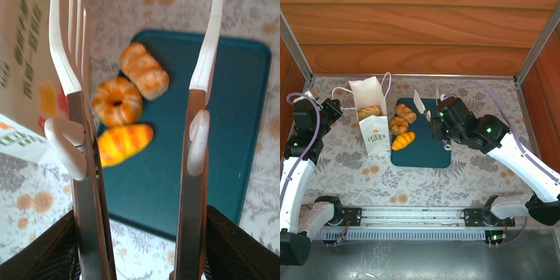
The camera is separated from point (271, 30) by 0.428 metres.
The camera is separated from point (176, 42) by 0.458 metres.
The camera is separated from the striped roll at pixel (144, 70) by 0.399 metres.
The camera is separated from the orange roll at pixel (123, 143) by 0.377 metres.
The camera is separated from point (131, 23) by 0.500 metres.
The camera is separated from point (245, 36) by 0.435 metres.
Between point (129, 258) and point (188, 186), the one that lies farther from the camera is point (129, 258).
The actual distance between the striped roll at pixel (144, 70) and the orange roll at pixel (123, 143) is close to 0.134 metres.
